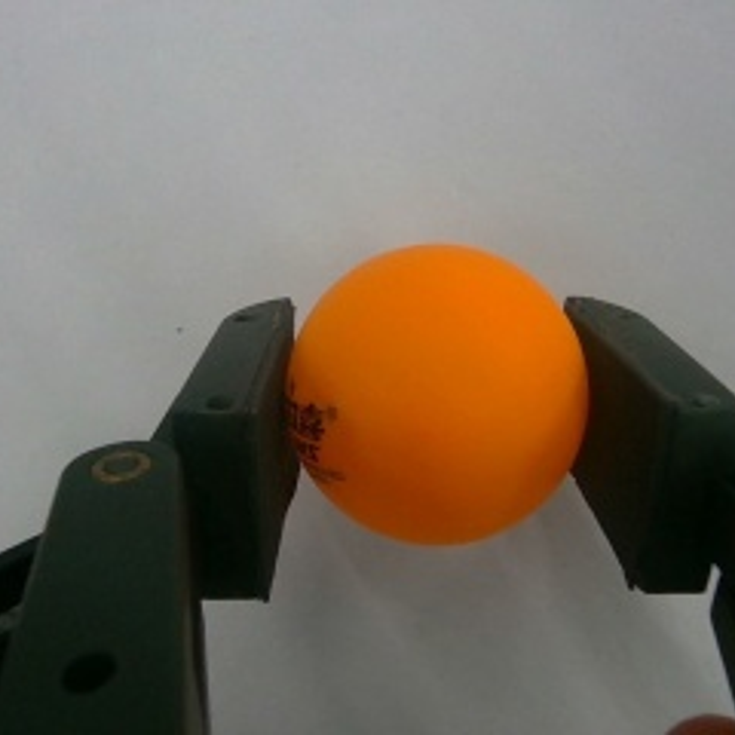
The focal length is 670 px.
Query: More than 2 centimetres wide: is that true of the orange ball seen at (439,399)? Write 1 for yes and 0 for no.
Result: 1
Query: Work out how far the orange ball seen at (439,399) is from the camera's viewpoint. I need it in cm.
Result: About 8.2 centimetres.
